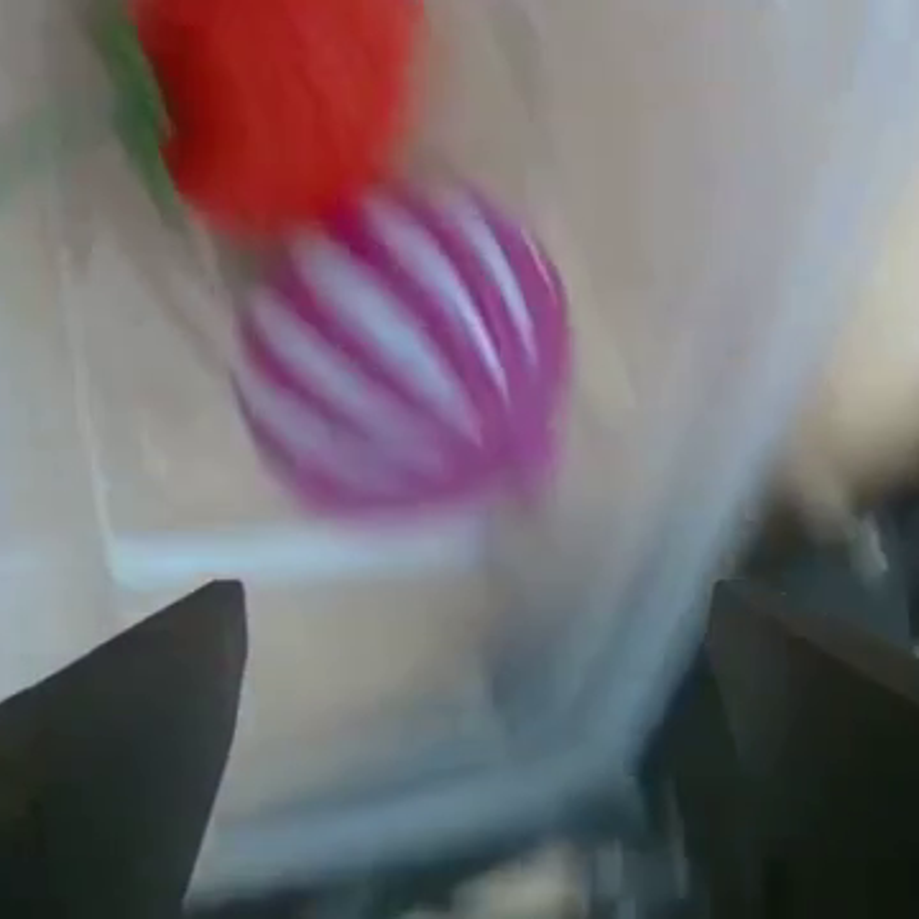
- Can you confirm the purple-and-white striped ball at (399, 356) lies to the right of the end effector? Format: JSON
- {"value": false}
